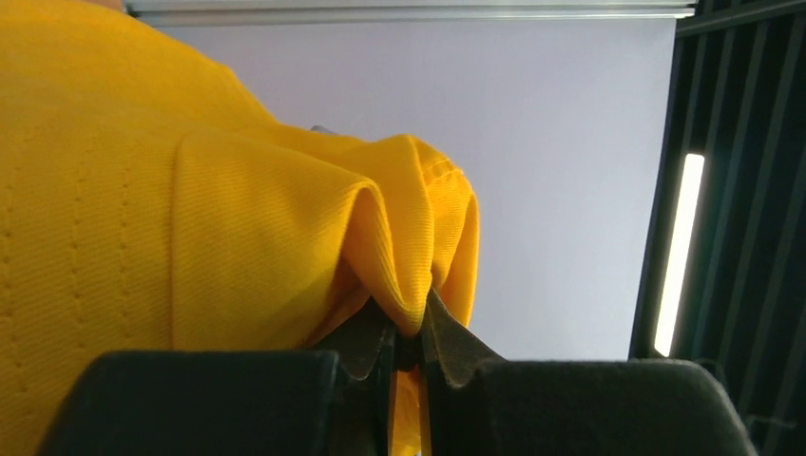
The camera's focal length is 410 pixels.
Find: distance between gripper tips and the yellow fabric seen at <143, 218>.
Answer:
8.7 centimeters
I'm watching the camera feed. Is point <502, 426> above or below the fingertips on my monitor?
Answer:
below
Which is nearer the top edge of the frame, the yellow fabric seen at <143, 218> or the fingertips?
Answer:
the yellow fabric seen at <143, 218>
